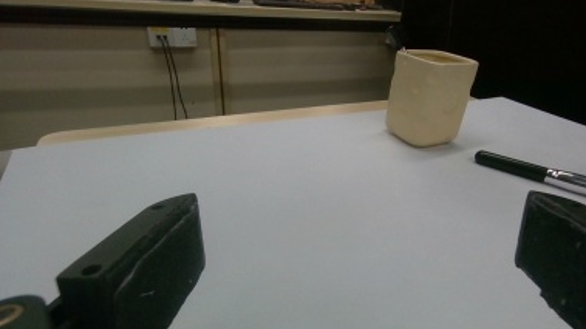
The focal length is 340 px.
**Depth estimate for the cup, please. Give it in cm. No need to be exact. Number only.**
39

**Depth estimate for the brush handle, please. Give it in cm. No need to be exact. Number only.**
39

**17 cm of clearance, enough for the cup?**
Yep.

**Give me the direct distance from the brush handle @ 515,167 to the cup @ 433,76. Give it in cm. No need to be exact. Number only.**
14

